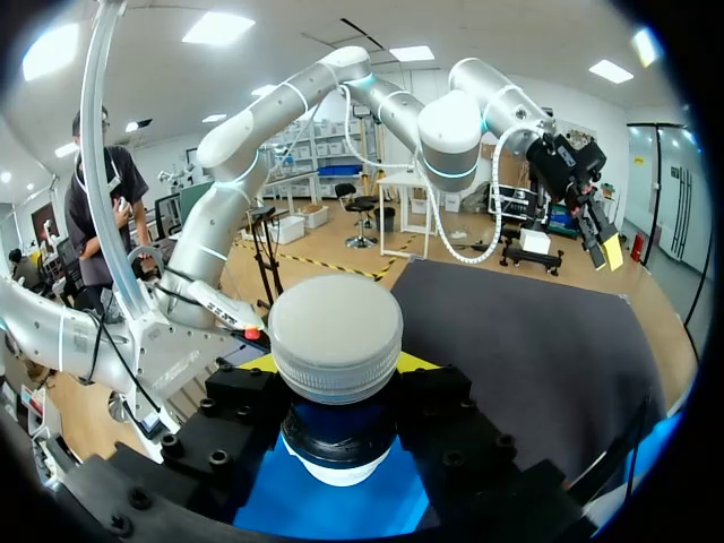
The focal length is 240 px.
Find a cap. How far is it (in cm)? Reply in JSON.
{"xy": [336, 337], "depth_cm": 6.7}
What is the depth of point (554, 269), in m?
1.761
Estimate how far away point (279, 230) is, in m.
2.658
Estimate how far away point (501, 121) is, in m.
0.237
